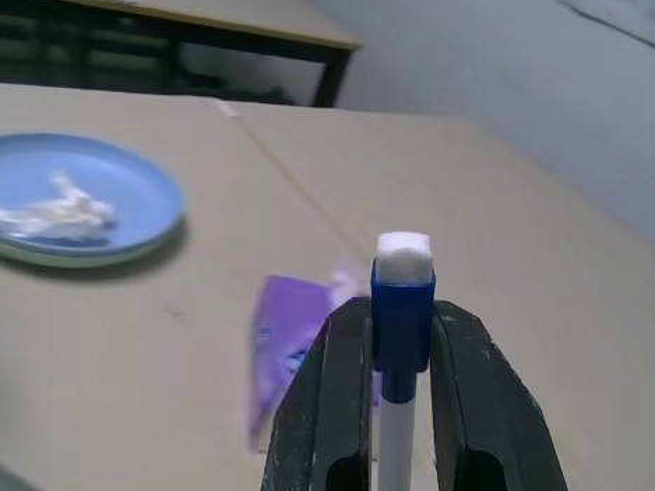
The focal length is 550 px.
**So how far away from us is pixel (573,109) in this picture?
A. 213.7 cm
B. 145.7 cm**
B.

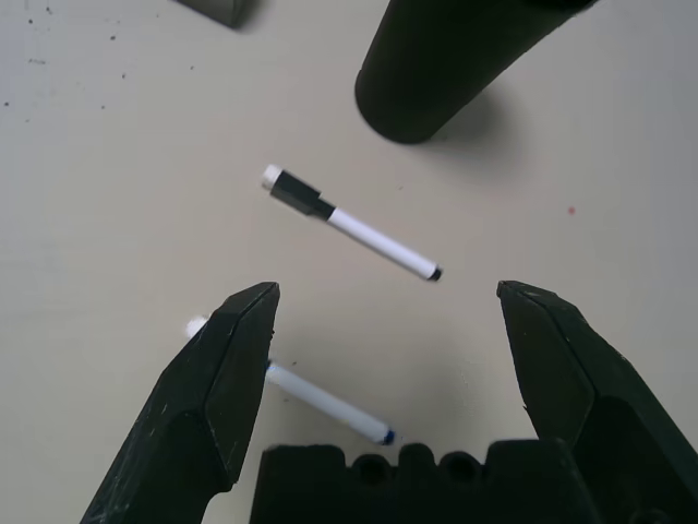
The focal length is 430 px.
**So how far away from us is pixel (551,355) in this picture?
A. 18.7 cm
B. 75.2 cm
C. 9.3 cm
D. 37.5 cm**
C.

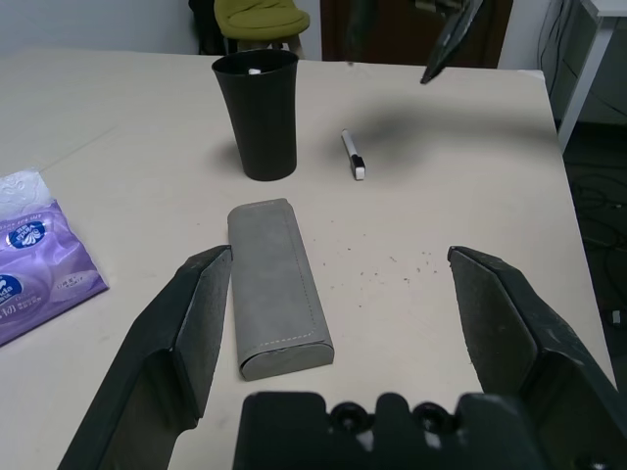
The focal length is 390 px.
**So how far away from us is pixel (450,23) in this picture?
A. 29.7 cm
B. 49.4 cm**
A.

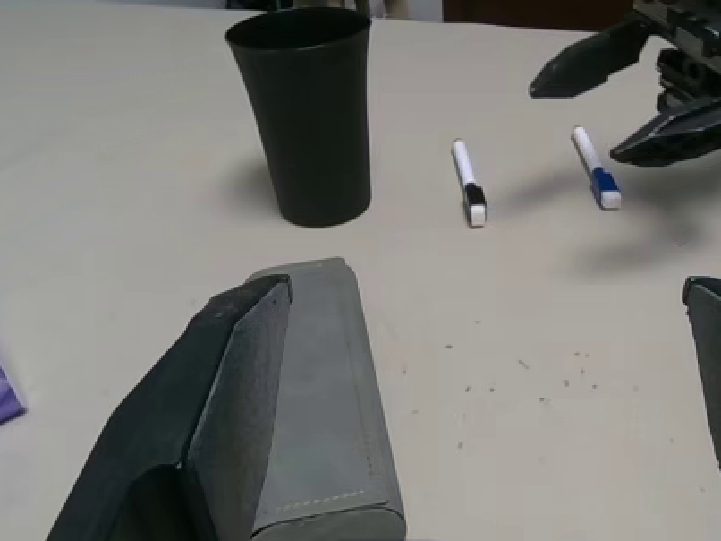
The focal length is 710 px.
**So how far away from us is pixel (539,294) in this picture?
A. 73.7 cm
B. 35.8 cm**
B.

